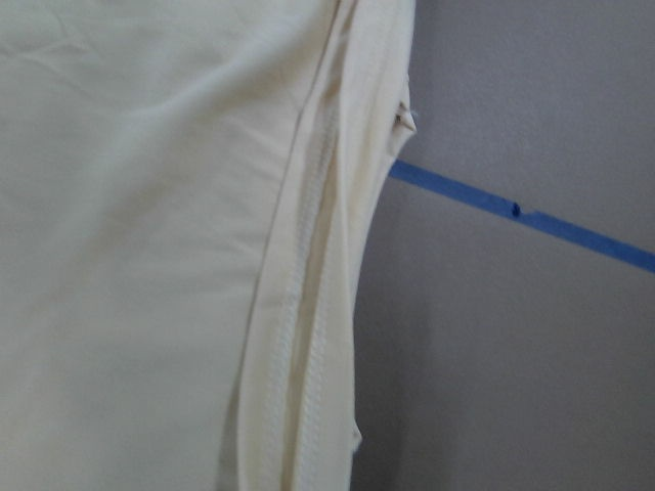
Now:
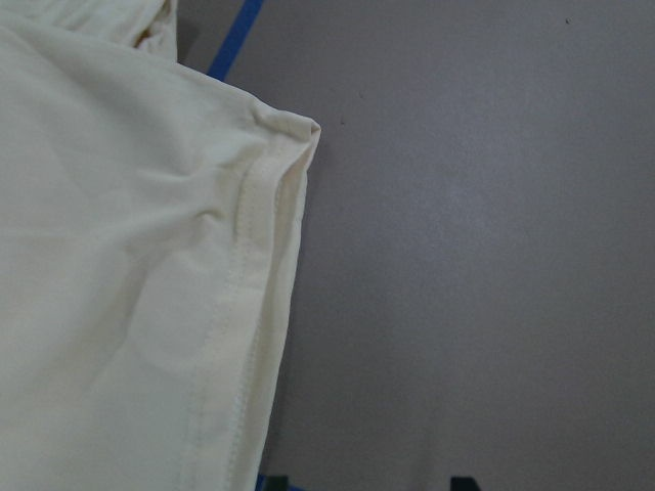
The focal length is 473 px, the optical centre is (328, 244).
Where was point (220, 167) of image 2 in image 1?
out of view
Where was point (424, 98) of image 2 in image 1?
out of view
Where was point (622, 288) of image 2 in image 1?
out of view
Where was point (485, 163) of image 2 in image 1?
out of view
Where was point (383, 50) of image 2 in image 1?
out of view
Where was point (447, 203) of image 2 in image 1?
out of view
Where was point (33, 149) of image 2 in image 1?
out of view
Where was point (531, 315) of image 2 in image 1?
out of view
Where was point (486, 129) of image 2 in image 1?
out of view
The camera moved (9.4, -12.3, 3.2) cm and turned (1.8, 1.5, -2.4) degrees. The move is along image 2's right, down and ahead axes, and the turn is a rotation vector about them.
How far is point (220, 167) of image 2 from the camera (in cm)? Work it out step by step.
Same point in image 1: out of view, so can't triangulate
Depth by eye ≈ 23.9 cm
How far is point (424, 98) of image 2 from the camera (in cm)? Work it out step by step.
Same point in image 1: out of view, so can't triangulate
Depth by eye ≈ 27.9 cm
